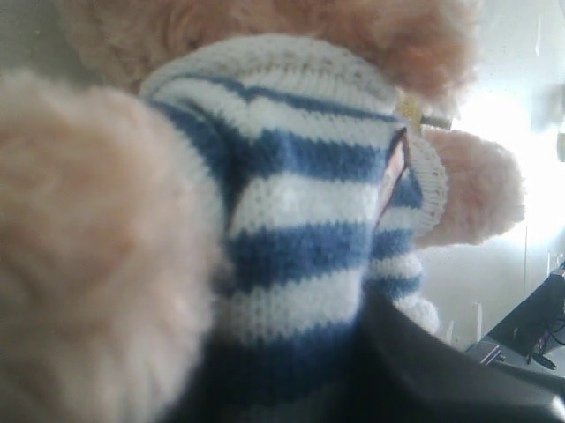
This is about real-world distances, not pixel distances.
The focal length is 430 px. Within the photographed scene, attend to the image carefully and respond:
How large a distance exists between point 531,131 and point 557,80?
0.358 metres

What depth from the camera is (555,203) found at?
1.095 meters

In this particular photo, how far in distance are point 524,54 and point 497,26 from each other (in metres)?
0.192

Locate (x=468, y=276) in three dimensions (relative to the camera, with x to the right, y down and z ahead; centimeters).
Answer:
(24.5, 11.0, 57.1)

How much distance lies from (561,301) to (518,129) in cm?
60.8

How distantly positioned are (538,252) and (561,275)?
0.787 ft

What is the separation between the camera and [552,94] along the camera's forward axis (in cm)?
104.6

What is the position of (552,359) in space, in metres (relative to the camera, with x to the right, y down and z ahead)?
(0.753, 0.465, 1.217)

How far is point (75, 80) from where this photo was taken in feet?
0.570

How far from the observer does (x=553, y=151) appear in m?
1.059

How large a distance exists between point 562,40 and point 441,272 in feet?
3.337

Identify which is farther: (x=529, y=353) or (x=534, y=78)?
(x=529, y=353)

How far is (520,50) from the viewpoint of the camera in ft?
2.599

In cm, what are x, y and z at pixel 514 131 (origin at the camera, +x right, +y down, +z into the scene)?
(40.5, -10.5, 76.0)

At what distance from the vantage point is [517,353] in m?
1.189

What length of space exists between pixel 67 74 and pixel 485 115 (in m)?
0.598

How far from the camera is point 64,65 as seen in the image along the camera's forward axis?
0.558 feet

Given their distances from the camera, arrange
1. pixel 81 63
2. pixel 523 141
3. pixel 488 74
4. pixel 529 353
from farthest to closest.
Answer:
pixel 529 353
pixel 523 141
pixel 488 74
pixel 81 63

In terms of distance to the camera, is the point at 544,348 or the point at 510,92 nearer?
the point at 510,92

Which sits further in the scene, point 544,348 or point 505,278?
point 544,348

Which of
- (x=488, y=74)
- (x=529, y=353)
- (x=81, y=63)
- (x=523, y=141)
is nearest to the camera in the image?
(x=81, y=63)

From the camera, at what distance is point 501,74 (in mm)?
696

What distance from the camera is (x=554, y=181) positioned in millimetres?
1083
